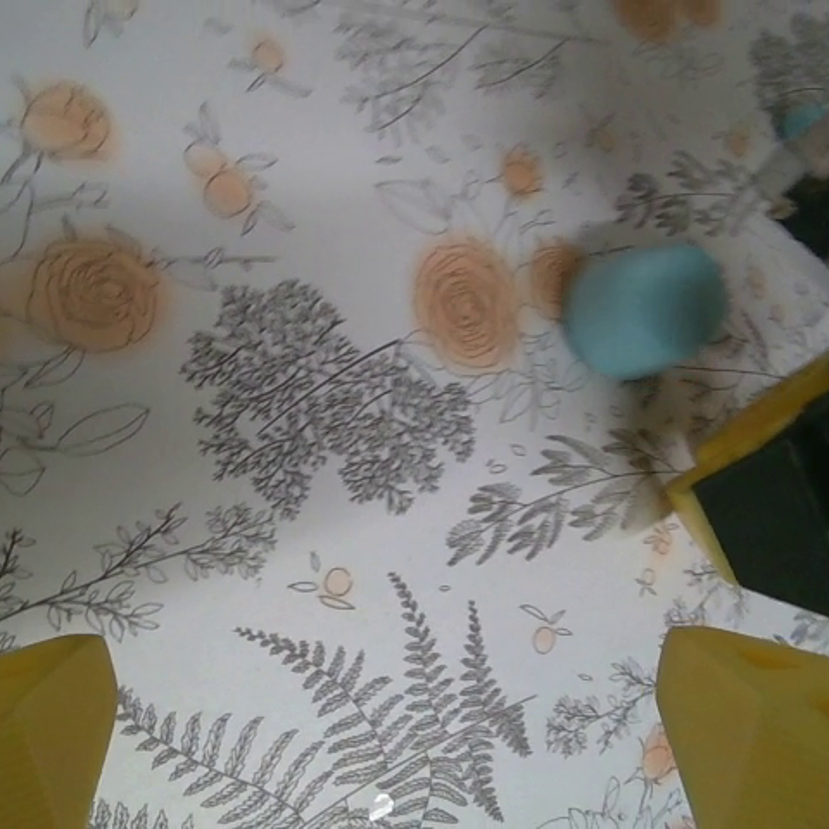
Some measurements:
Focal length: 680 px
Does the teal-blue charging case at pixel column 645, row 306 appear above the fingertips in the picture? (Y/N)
Y

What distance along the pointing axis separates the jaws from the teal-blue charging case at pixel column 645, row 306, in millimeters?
About 130 millimeters

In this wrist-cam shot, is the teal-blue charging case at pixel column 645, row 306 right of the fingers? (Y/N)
Y

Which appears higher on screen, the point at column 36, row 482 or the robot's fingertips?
The point at column 36, row 482

